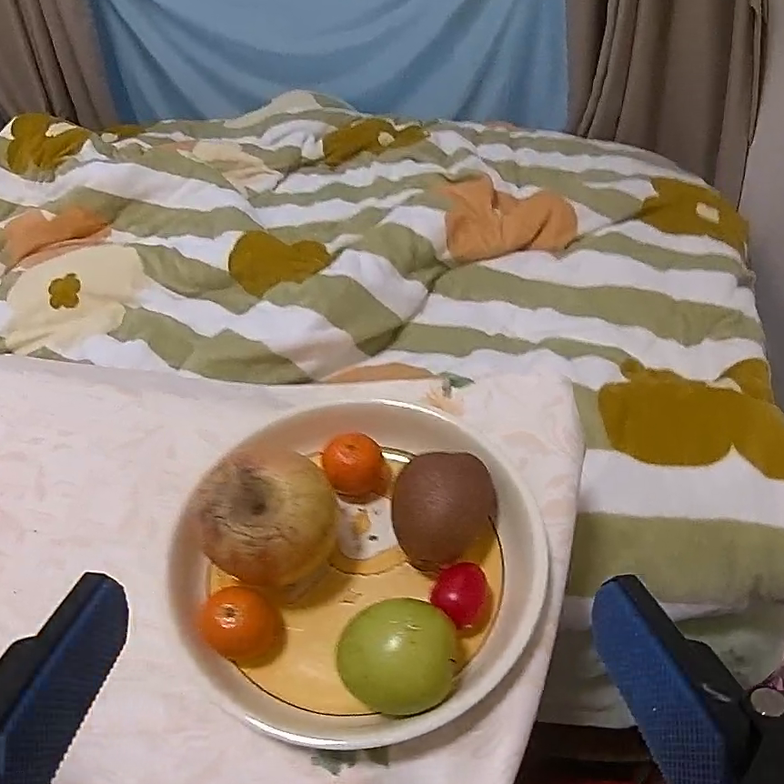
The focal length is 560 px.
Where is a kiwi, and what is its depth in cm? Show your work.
Position in the image: (440, 503)
Endpoints: (396, 535), (491, 475)
Apparent size = √((491 - 396)² + (535 - 475)²) = 112 px
True size ≈ 5.8 cm
Distance = focal length × true size / apparent size = 560 × 5.8 / 112 = 29.0 cm
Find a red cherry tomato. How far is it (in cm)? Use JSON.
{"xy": [460, 592], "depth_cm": 25.7}
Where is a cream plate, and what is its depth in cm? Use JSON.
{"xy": [524, 520], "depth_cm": 27.6}
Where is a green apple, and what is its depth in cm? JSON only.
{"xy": [397, 653], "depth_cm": 22.2}
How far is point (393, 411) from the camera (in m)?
0.331
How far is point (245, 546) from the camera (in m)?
0.254
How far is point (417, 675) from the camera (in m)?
0.216
